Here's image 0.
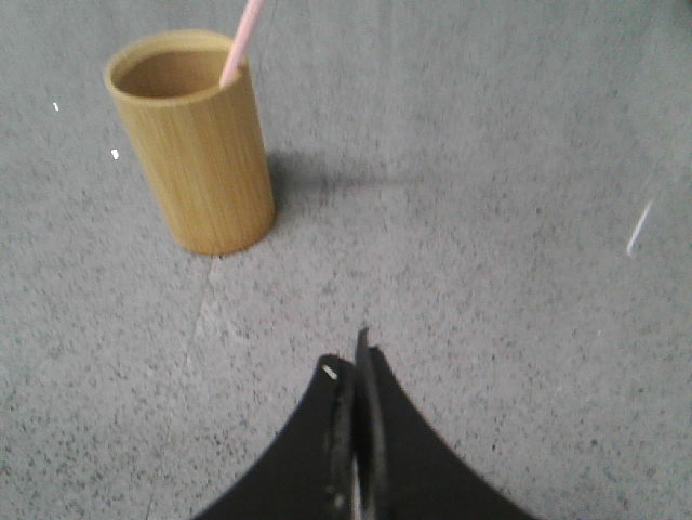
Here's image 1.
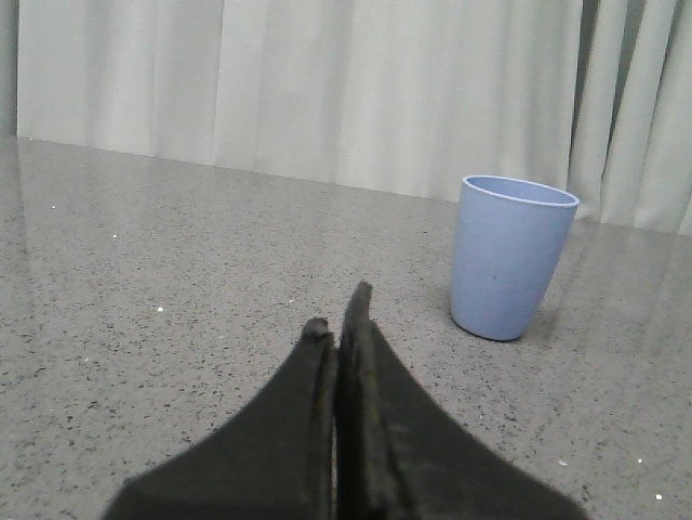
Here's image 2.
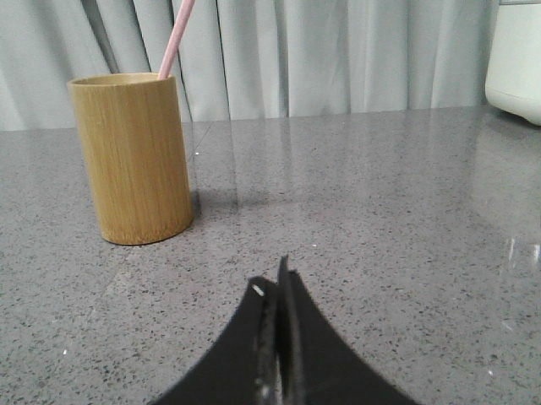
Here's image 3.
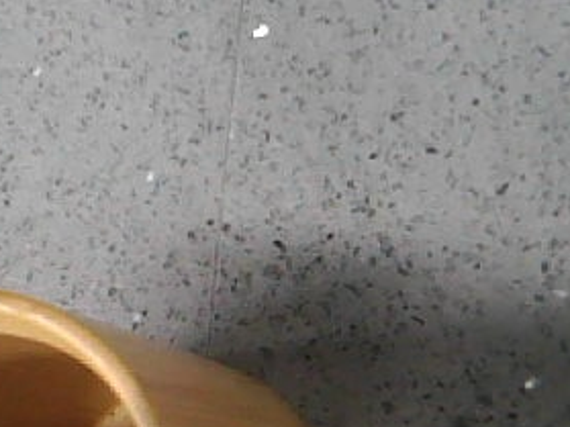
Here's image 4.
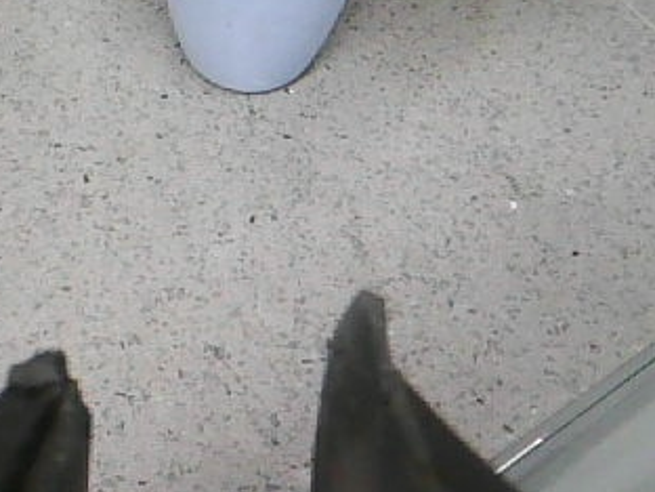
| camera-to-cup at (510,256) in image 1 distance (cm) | 34.8 |
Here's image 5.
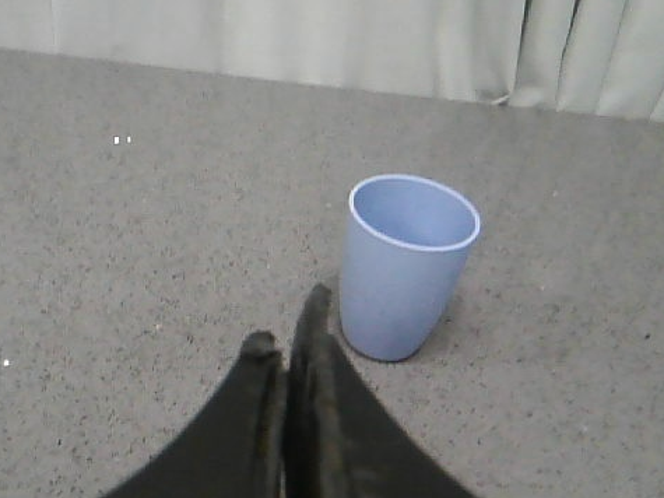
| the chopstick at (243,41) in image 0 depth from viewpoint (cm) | 28.8 |
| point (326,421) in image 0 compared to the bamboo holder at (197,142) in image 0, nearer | point (326,421) in image 0 |
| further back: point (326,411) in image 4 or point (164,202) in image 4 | point (164,202) in image 4 |
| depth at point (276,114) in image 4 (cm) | 39.0 |
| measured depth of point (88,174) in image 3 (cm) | 31.4 |
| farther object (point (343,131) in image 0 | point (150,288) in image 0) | point (343,131) in image 0 |
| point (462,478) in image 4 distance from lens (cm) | 9.2 |
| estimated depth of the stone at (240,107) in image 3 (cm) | 30.7 |
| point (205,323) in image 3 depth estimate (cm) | 29.3 |
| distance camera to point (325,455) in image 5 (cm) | 8.3 |
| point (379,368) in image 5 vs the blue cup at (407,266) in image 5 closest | blue cup at (407,266) in image 5 |
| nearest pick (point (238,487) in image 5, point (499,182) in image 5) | point (238,487) in image 5 |
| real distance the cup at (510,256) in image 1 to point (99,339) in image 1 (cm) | 25.7 |
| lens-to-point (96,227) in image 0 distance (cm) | 40.7 |
